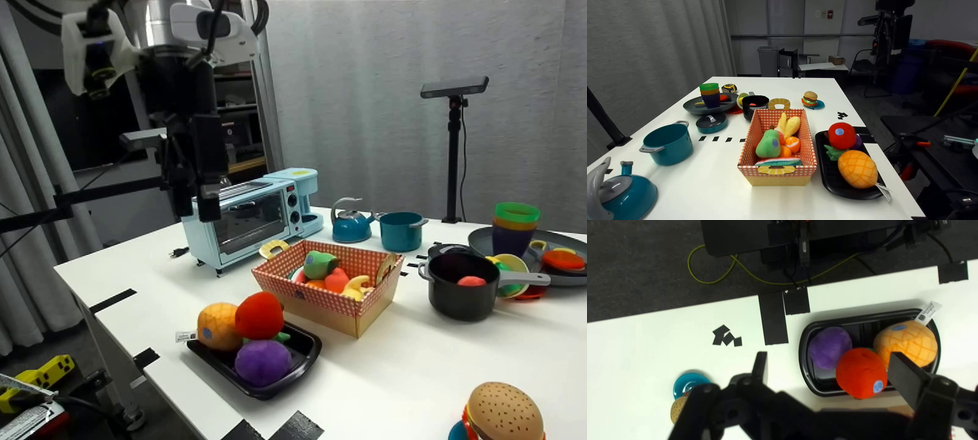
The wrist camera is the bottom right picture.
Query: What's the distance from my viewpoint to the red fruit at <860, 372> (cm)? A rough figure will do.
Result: Roughly 34 cm.
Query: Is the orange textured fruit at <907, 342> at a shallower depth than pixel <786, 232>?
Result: Yes.
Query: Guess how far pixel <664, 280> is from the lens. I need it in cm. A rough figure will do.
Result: Roughly 133 cm.
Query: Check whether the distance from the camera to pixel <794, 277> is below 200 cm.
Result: Yes.
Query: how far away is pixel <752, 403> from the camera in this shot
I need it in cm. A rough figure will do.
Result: Roughly 10 cm.
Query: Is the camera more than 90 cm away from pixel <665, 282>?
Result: Yes.
